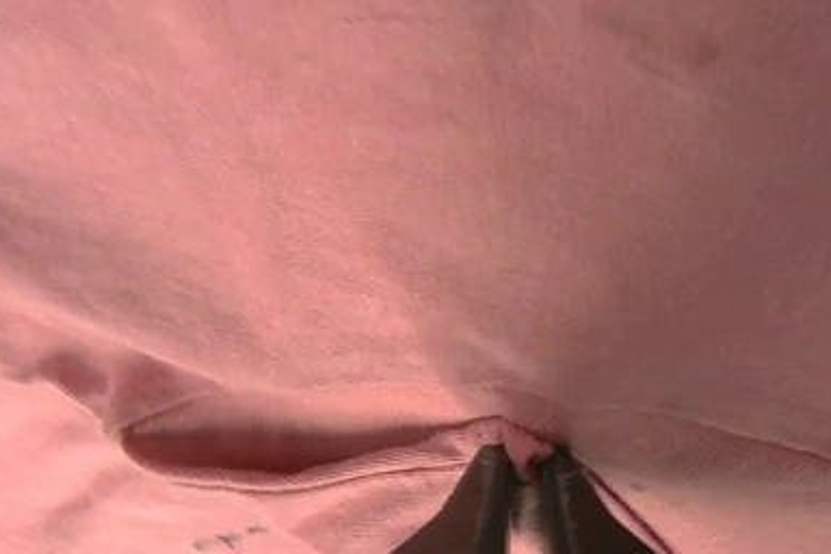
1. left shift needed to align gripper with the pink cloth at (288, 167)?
Yes.
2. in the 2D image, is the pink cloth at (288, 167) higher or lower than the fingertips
Higher.
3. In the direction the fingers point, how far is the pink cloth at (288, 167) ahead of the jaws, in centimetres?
2.0
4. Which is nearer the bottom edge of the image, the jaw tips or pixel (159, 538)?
Pixel (159, 538).
